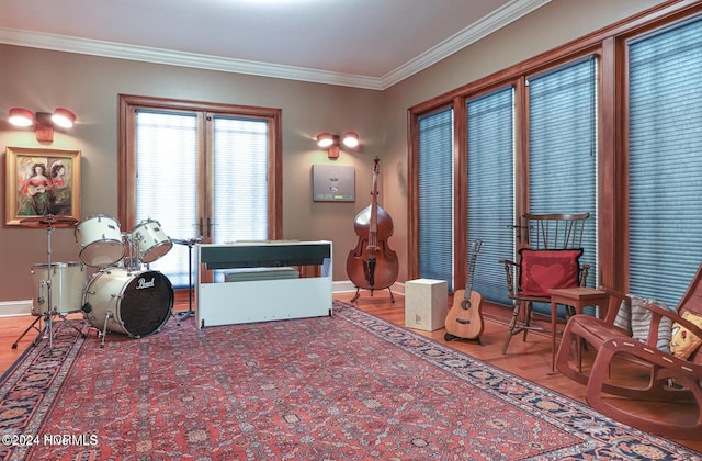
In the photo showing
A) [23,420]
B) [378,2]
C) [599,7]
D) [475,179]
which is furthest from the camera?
[475,179]

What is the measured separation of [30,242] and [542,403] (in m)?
4.92

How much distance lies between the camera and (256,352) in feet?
11.0

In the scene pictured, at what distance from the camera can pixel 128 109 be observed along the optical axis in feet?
17.0

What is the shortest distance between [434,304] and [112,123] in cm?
387

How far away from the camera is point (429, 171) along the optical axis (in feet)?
18.3

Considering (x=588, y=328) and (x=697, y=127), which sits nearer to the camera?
(x=588, y=328)

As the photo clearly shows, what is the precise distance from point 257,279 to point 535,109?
2.91 meters

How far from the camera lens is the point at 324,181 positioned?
600 centimetres

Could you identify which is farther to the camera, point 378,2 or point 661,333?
point 378,2

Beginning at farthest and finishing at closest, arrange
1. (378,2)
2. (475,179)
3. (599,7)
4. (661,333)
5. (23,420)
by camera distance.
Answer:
(475,179)
(378,2)
(599,7)
(661,333)
(23,420)

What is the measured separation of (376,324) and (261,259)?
1213 millimetres

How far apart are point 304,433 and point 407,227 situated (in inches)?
158

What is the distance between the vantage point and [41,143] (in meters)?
4.78

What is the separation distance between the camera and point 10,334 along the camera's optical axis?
3979 mm

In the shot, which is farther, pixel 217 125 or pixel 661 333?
pixel 217 125

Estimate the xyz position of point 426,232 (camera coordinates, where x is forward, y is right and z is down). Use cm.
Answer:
(570, 91, 2)

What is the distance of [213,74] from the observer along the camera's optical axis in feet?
18.1

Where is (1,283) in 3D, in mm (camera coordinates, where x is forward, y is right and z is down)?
(4715, -3485, 531)

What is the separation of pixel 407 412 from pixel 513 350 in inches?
57.5

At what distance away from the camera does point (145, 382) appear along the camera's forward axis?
274 cm

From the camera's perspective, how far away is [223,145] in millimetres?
5637

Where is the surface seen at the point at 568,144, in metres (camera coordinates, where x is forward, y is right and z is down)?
(3.80, 1.75, -0.69)
